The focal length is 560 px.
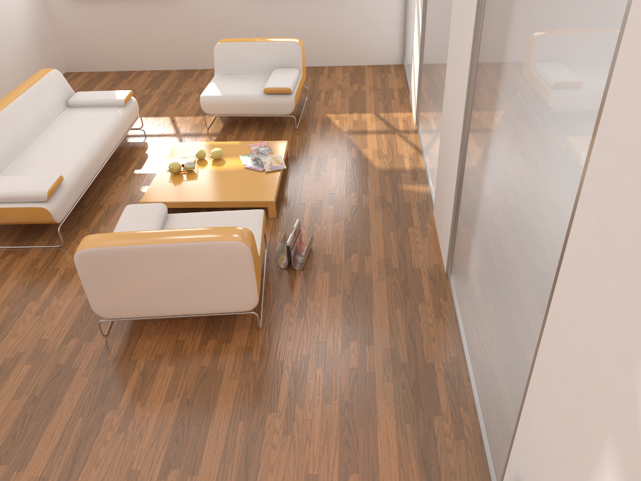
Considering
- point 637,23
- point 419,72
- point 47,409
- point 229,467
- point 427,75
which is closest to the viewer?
point 637,23

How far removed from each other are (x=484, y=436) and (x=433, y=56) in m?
2.83

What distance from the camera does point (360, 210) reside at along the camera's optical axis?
4.17 metres

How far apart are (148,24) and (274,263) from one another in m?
4.44

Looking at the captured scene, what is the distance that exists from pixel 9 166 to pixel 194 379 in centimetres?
247

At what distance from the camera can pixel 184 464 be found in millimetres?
2507

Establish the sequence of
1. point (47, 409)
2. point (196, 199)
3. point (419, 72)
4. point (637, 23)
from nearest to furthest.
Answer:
point (637, 23) → point (47, 409) → point (196, 199) → point (419, 72)

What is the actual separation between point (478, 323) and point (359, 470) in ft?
2.86

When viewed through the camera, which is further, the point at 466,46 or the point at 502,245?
the point at 466,46

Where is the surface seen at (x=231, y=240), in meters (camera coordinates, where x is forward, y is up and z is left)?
(2.79, 0.00, 0.45)

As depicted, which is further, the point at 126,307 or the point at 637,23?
the point at 126,307

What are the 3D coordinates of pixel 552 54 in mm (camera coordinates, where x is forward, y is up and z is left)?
(1639, 548, -685)

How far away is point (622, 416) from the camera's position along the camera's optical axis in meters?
1.17

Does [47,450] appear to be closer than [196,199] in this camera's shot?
Yes

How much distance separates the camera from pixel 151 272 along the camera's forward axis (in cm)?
287

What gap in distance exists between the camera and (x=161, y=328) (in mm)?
3225

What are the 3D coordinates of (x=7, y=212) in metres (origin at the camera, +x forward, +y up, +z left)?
(3.76, 0.19, 2.12)

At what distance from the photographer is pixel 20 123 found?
449cm

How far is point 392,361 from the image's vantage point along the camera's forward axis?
2.95 meters

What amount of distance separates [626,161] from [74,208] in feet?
13.5

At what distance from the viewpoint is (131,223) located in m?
3.36

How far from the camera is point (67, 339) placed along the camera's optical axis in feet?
10.4

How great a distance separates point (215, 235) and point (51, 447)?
125cm
